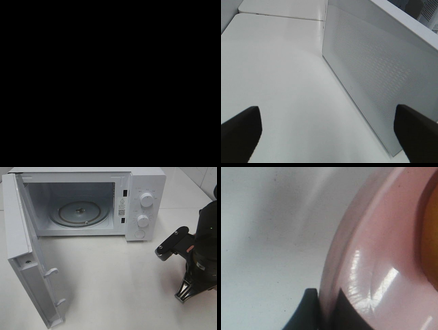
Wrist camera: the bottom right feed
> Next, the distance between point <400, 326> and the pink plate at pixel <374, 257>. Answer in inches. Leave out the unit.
1.9
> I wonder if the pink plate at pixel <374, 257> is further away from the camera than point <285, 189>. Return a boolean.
False
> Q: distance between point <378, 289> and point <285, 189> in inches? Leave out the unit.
3.9
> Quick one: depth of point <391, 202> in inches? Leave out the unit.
4.5
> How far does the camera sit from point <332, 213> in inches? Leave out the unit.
7.9
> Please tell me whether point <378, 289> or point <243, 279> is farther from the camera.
point <243, 279>
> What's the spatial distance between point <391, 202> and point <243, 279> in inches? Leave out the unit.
4.9
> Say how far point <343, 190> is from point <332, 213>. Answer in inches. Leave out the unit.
0.8
